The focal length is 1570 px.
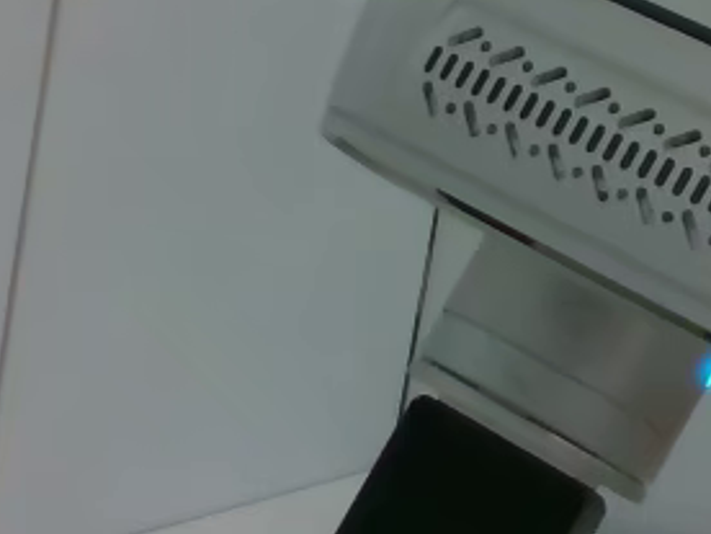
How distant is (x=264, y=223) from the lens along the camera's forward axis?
839 millimetres

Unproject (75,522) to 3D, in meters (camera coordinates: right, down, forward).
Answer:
(-0.132, 0.121, 0.754)

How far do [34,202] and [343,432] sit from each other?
354mm

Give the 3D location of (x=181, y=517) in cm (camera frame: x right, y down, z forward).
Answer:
(-9.1, 13.2, 83.4)

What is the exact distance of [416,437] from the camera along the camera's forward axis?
31.3cm

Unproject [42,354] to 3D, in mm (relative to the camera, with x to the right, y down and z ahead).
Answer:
(-138, 39, 701)

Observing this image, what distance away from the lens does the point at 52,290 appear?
0.698 meters

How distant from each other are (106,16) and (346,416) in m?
0.364

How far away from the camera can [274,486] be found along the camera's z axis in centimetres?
91.3

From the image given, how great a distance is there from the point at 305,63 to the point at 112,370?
0.201 m

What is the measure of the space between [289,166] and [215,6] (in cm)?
12.1

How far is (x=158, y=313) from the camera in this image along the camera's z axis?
771mm

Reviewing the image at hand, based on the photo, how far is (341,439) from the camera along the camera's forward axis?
976 mm

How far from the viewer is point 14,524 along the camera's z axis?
2.338ft

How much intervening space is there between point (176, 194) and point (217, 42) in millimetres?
76

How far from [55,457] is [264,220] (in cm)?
18.0

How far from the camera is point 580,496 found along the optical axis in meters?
0.302

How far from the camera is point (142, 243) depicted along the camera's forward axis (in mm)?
748
